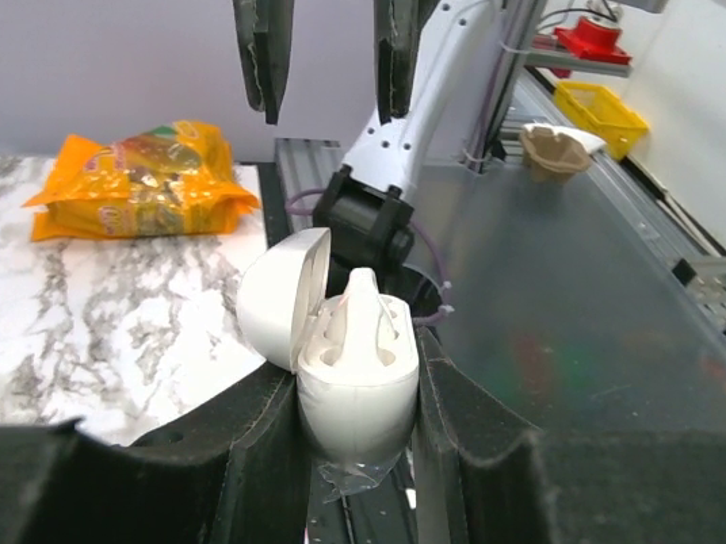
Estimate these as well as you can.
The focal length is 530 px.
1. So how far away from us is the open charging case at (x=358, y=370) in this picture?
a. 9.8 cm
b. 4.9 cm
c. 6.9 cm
a
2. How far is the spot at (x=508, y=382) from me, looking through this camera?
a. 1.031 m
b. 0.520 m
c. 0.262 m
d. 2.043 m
b
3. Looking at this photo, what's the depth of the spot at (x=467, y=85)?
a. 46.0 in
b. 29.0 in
b
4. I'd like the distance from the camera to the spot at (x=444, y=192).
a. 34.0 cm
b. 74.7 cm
b
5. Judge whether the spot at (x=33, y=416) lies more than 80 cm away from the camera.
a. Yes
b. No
b
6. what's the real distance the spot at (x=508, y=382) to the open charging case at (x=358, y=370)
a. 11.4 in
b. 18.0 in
b
